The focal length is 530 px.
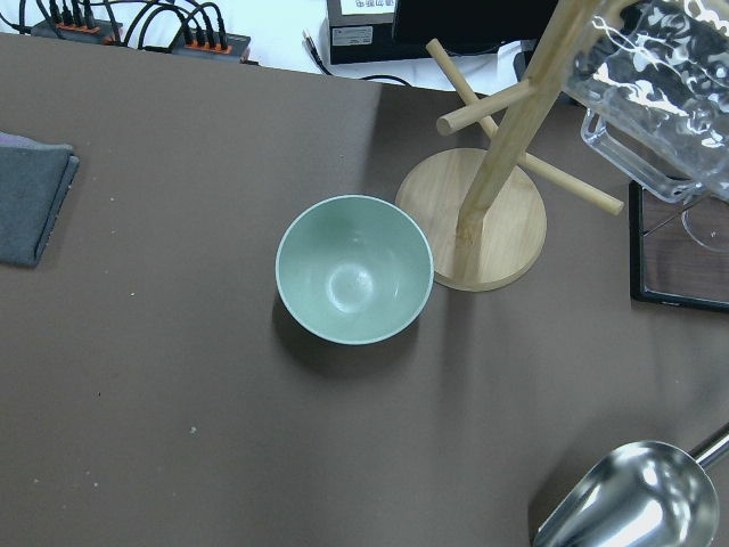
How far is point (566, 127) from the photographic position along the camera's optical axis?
0.57 meters

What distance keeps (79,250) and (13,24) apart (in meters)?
0.36

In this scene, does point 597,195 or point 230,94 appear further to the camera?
point 230,94

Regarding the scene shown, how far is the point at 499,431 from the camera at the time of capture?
1.522 feet

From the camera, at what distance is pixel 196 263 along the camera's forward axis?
0.50 meters

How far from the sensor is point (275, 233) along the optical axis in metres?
0.52

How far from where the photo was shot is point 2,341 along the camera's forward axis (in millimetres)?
474

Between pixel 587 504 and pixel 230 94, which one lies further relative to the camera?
pixel 230 94

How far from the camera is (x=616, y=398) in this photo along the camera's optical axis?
47.6 centimetres

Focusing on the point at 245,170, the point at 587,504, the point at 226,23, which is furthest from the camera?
the point at 226,23

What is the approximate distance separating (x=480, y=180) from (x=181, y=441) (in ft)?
1.10

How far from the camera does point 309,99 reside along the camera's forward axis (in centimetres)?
56.4

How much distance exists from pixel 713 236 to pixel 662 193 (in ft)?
0.97

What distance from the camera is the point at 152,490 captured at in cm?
43.9

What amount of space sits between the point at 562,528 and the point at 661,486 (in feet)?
0.29

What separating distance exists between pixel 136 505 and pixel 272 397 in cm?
13.9

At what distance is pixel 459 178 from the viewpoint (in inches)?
20.84

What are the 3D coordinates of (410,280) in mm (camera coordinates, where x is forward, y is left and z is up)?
(471, -40, -8)

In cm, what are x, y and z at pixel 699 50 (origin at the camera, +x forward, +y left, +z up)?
(23.8, -15.2, 10.0)

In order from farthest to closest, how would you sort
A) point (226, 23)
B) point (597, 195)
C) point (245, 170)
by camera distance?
point (226, 23)
point (245, 170)
point (597, 195)

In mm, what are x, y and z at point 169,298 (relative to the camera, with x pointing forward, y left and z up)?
(491, 183, -24)

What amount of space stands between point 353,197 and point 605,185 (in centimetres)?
27.2

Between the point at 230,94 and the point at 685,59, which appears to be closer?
the point at 685,59
